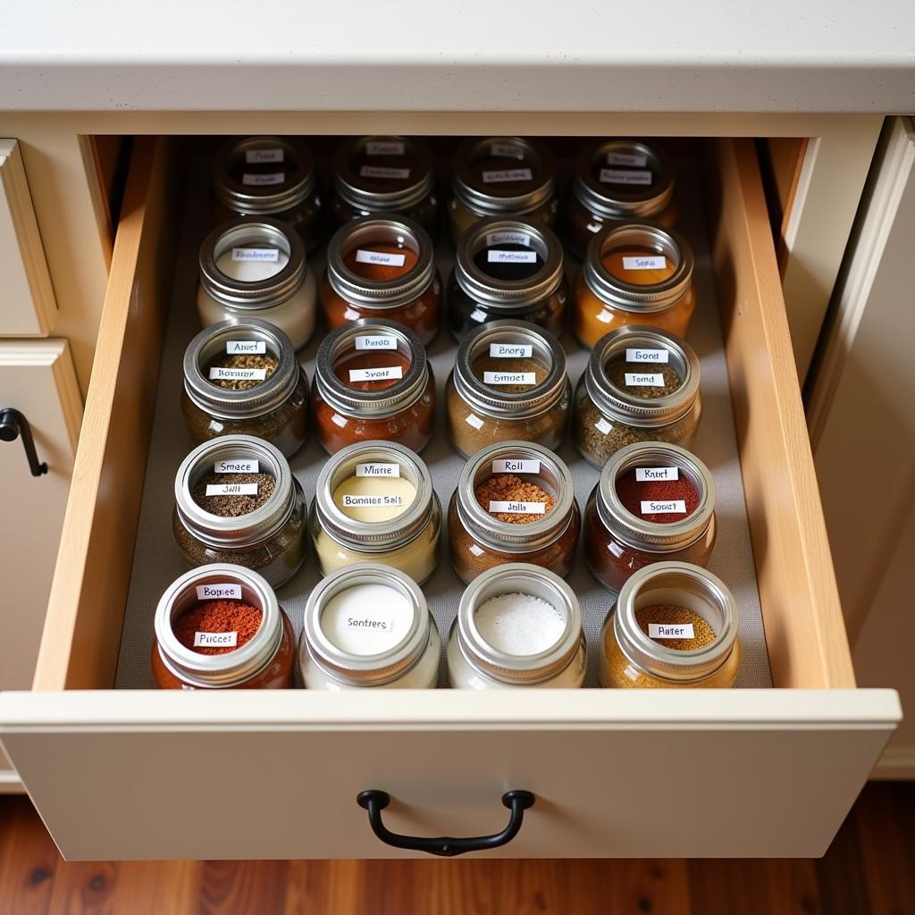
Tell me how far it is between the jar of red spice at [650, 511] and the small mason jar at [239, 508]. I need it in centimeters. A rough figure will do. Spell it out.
twenty-three centimetres
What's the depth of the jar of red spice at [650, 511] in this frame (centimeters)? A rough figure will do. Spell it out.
ninety-five centimetres
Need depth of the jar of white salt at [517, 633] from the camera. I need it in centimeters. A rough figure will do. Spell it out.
ninety-one centimetres
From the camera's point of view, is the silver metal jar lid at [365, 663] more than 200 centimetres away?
no
